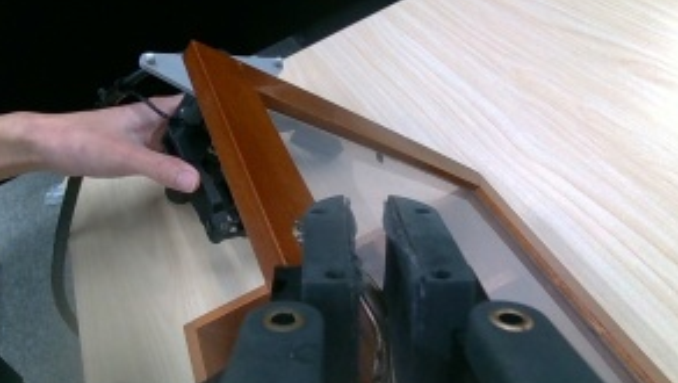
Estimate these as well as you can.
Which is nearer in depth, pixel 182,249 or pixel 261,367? pixel 261,367
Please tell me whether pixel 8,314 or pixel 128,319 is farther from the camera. pixel 8,314
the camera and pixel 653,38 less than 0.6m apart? yes
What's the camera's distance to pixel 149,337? around 0.362m
